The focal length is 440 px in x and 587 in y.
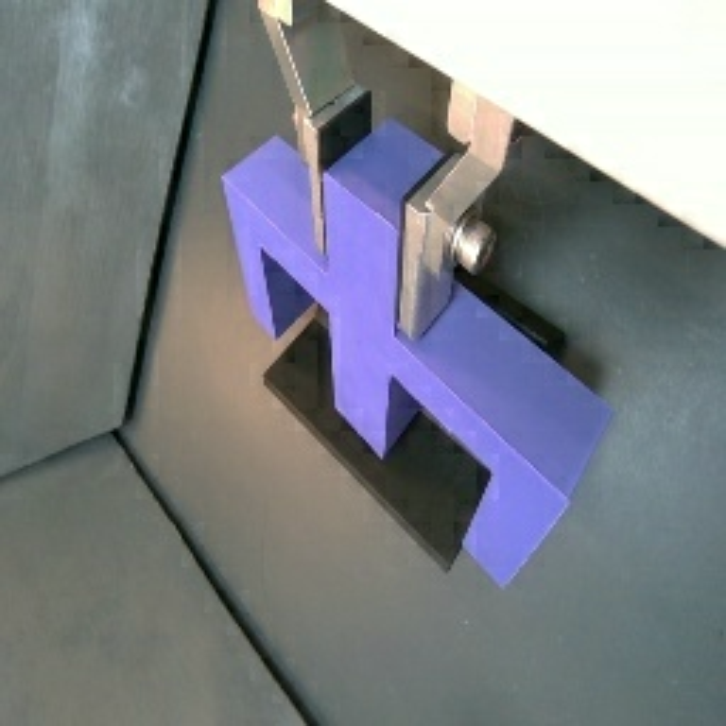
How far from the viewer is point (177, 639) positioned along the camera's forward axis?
307 millimetres

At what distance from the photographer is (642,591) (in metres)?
0.18

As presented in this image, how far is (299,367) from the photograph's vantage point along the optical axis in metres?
0.24

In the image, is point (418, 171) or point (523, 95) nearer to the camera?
point (523, 95)

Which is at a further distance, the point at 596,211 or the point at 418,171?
the point at 596,211

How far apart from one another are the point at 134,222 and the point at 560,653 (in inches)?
13.00

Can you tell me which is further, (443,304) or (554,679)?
(554,679)

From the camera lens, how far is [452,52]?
7.6 centimetres

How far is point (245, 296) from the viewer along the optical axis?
0.932 ft

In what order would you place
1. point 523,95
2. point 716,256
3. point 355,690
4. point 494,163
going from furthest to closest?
point 355,690
point 716,256
point 494,163
point 523,95

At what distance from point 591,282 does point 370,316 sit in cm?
10.1

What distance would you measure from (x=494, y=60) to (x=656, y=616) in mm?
187

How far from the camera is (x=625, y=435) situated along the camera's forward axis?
0.18 metres

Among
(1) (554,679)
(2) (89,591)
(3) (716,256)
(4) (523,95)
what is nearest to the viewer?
(4) (523,95)

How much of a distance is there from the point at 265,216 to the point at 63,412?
281 mm

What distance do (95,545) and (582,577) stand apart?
0.34 metres

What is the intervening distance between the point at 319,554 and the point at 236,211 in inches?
6.48

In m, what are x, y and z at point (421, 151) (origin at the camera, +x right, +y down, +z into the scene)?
(0.020, -0.049, 0.136)

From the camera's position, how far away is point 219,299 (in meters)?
0.31

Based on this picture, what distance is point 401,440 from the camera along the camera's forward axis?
0.21m

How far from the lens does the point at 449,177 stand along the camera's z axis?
0.11 metres

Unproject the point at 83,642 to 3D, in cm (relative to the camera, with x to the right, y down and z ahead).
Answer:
(-19.3, 14.9, 31.1)

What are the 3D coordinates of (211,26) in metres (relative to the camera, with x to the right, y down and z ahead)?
(-0.097, -0.170, 0.296)
